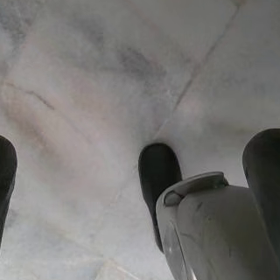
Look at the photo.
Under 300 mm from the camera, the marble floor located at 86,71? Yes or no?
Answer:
no
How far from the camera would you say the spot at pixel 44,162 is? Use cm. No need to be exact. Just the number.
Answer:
59
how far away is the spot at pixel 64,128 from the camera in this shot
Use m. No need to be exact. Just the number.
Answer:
0.59
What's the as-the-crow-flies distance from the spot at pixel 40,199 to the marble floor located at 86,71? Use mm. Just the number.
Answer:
230
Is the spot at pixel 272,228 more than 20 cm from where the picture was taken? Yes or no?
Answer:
no
